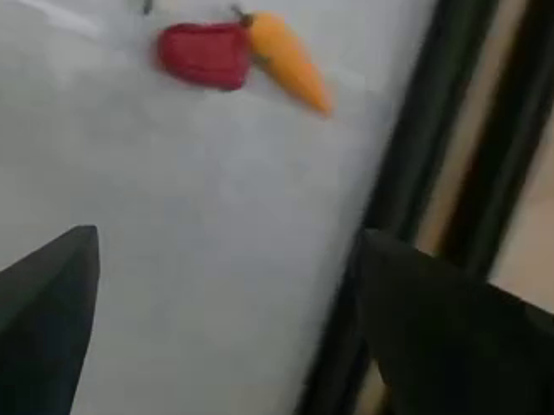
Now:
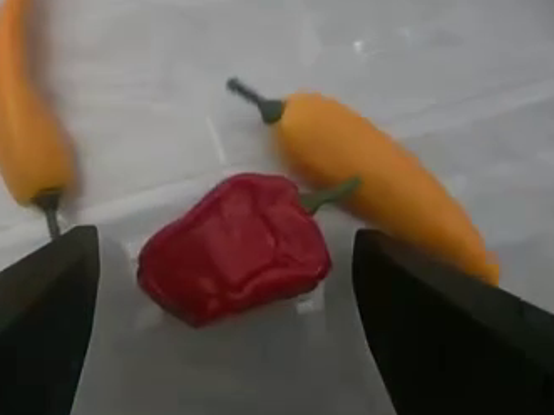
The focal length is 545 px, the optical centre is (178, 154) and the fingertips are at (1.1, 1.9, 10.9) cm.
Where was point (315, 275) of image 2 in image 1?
[237, 86]
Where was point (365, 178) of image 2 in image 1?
[276, 60]
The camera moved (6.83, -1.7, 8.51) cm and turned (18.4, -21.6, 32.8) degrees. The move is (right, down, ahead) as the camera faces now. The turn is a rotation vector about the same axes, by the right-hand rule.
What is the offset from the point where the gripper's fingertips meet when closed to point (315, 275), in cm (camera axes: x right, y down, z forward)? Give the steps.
In image 1: (237, 86)
Lens distortion: small
With the camera's turn undone = (237, 86) rotated by (-18.4, 21.6, -32.8) degrees = (453, 170)
Shift in x = 453 - 315 = 138 px
Pixels from centre = 453 - 178 = 275 px
Depth = (focal length * move right - pixels from centre * move ahead) / shift = (545 * 6.83 - 275 * 8.51) / 138 = (3722.35 - 2340.25) / 138 = 1382.1 / 138 = 10.0 cm
Right of the camera = (x - centre x) * depth / focal length = (315 - 178) * 10.0 / 545 = 2.5 cm
Down from the camera = (y - centre y) * depth / focal length = (275 - 154) * 10.0 / 545 = 2.2 cm
Offset = (right, down, depth) - fingertips = (2.5, 2.2, 10.0) - (1.1, 1.9, 10.9) = (1.4, 0.3, -0.9) cm
If I closed now, would that point be between the fingertips? yes
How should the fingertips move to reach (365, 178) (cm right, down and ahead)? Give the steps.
In image 1: (276, 60)
Lens distortion: small
With the camera's turn undone = (276, 60) rotated by (-18.4, 21.6, -32.8) degrees = (473, 122)
Shift in x = 473 - 365 = 108 px
Pixels from centre = 473 - 178 = 295 px
Depth = (focal length * move right - pixels from centre * move ahead) / shift = (545 * 6.83 - 295 * 8.51) / 108 = (3722.35 - 2510.45) / 108 = 1211.9 / 108 = 11.2 cm
Right of the camera = (x - centre x) * depth / focal length = (365 - 178) * 11.2 / 545 = 3.8 cm
Down from the camera = (y - centre y) * depth / focal length = (178 - 154) * 11.2 / 545 = 0.5 cm
Offset = (right, down, depth) - fingertips = (3.8, 0.5, 11.2) - (1.1, 1.9, 10.9) = (2.7, -1.4, 0.3) cm
If I closed now, would that point be between the fingertips? maybe
